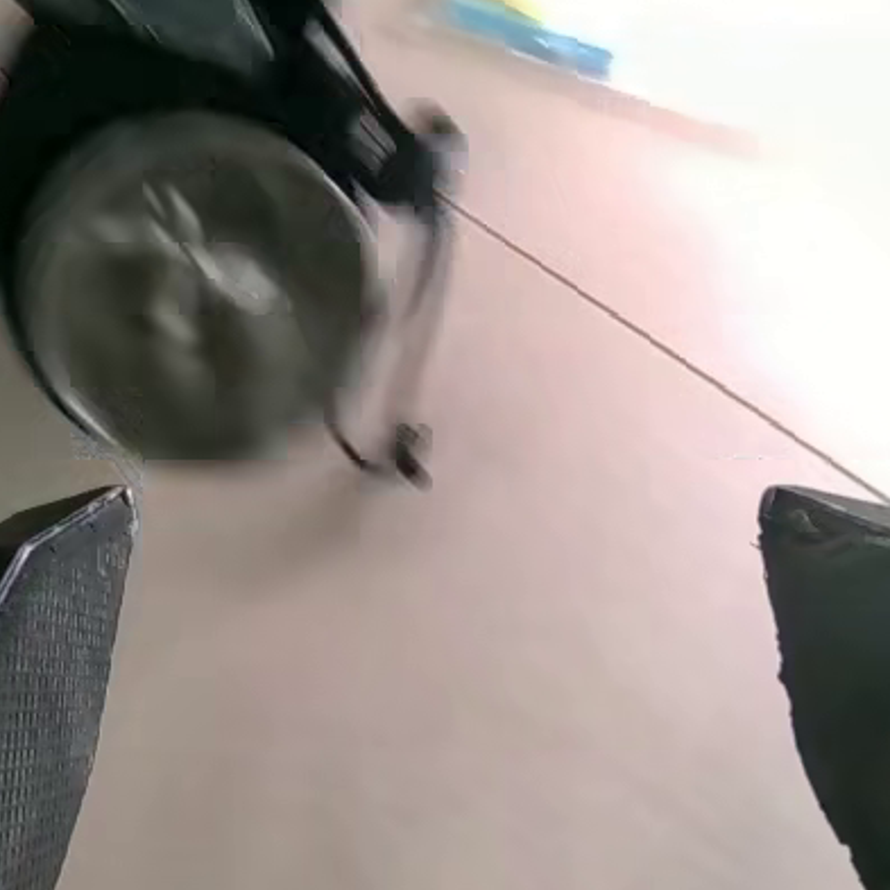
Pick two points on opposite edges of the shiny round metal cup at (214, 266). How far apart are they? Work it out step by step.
True span: about 5.0 cm
Opposite edges: (62, 409), (319, 169)
Apparent span = sqrt((319 - 62)^2 + (409 - 169)^2) = 352 px
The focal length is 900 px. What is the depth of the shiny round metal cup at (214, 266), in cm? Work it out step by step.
Distance from the camera = focal length * true span / apparent span = 900 * 5.0 / 352 = 12.8 cm
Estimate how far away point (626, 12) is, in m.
0.40
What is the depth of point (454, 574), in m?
0.20
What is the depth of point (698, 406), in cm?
25.5
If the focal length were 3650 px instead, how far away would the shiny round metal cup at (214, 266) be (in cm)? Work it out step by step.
Distance from the camera = focal length * true span / apparent span = 3650 * 5.0 / 352 = 51.8 cm
